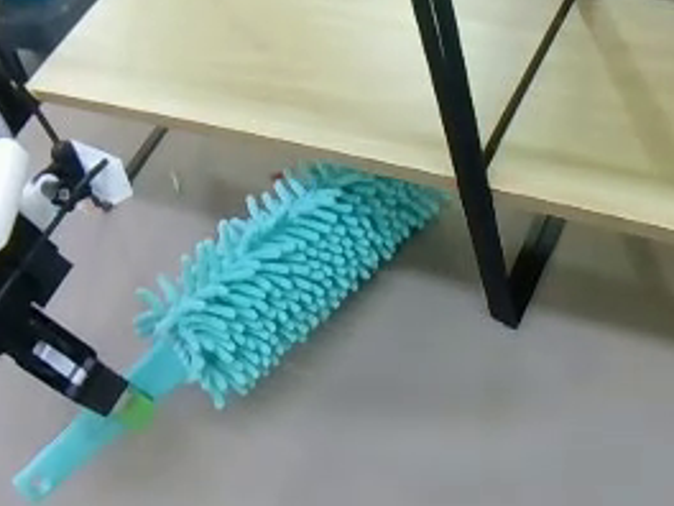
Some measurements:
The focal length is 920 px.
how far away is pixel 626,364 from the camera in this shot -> Its depth is about 62.4 centimeters.
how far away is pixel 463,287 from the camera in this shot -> Its depth is about 70.0 centimeters.
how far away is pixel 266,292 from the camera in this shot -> Its depth is about 64.1 centimeters.
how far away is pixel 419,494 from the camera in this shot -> Its depth is about 61.4 centimeters.
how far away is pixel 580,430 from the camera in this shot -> Its depth is about 60.6 centimeters.
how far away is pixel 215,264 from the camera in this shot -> Its depth is about 63.9 centimeters.
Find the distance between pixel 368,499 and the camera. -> I'd estimate 62.3 centimeters.
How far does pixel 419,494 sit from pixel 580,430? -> About 11.9 centimeters.
